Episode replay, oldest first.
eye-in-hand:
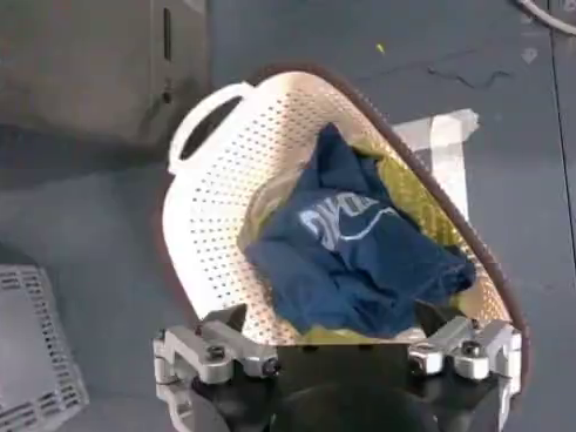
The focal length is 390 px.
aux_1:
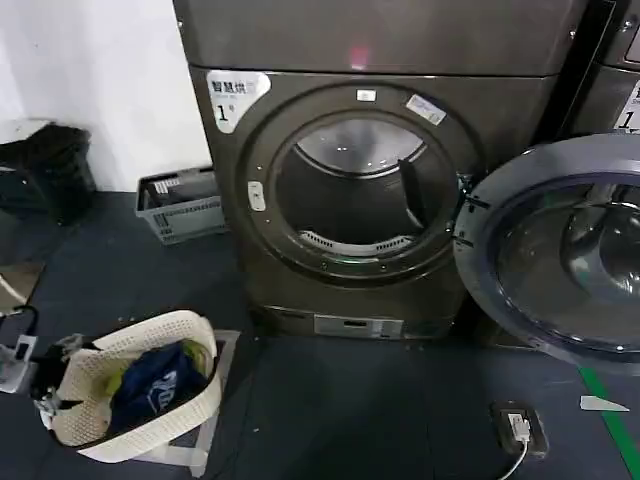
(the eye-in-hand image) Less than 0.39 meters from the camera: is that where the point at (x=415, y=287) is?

no

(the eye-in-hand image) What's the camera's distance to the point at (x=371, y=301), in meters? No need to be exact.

0.64 meters.

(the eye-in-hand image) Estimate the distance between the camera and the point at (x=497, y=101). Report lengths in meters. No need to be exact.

About 0.69 meters.

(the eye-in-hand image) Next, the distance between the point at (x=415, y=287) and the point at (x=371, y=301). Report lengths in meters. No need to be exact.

About 0.08 meters.

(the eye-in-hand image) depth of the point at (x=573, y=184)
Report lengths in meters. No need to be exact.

It's roughly 0.63 meters from the lens.

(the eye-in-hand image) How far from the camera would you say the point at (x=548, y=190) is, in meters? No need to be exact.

0.65 meters or so.

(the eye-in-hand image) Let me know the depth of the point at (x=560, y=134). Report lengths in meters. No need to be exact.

0.64 meters.

